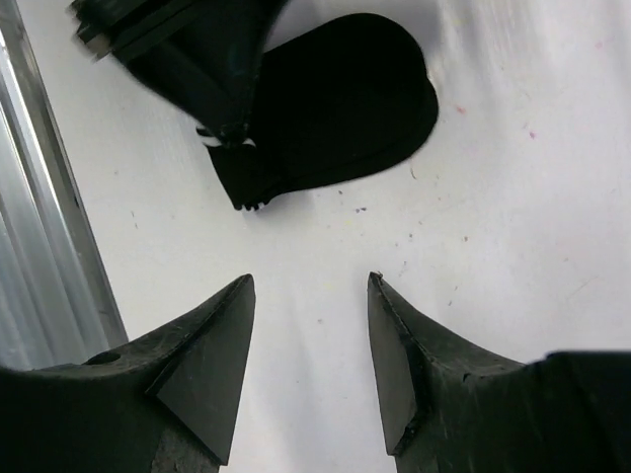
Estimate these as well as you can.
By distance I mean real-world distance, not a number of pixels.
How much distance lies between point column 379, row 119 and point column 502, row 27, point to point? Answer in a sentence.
I get 8.1 centimetres.
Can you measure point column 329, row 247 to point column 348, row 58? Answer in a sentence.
That's roughly 11.1 centimetres.
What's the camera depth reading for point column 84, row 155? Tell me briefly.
26.5 centimetres or so.
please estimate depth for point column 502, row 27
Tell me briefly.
Roughly 21.2 centimetres.
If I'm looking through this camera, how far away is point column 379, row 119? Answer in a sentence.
The depth is 22.9 centimetres.
